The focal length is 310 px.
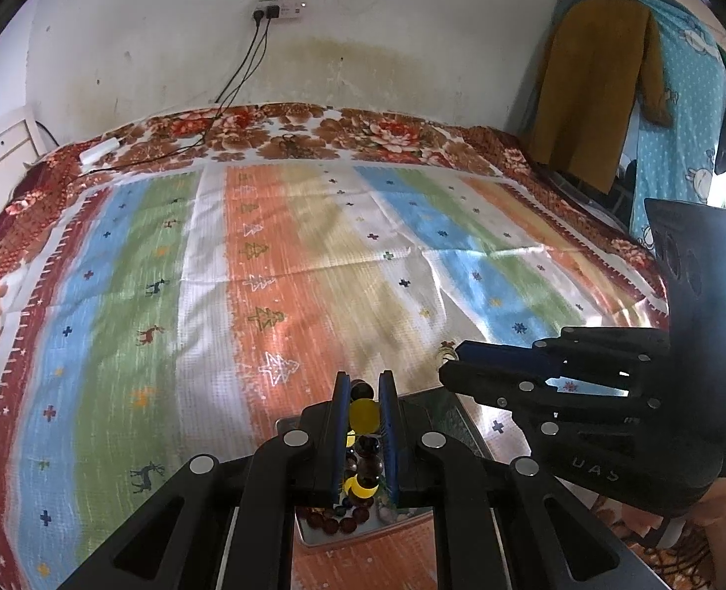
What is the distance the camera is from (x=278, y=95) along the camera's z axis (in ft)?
2.819

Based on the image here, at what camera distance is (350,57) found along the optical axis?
83.2 cm

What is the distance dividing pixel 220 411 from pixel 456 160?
1.047 m

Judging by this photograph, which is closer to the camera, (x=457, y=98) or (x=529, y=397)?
(x=529, y=397)

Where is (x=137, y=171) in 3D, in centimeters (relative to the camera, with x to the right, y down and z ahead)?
(-56.7, -32.0, 56.6)

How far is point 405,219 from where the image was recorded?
0.558 metres

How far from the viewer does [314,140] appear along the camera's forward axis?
2.693 ft

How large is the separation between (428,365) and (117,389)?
333mm

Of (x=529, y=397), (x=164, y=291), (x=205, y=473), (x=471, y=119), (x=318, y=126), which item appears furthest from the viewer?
(x=471, y=119)

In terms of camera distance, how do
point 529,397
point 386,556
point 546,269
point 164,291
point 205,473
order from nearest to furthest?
point 205,473, point 529,397, point 386,556, point 164,291, point 546,269

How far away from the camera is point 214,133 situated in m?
0.741

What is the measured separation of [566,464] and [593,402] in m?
0.030

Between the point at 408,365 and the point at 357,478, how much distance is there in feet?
0.712

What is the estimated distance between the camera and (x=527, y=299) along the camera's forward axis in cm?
45.2

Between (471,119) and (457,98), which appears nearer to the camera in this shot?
(457,98)

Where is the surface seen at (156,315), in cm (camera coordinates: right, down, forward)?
(-24.3, 2.1, 29.7)

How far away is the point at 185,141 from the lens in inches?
27.43

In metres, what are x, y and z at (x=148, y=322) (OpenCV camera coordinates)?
(-0.248, 0.029, 0.287)

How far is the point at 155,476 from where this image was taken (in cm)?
17.0

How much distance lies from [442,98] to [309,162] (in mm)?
751

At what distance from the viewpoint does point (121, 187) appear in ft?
1.653

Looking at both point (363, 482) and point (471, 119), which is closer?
point (363, 482)
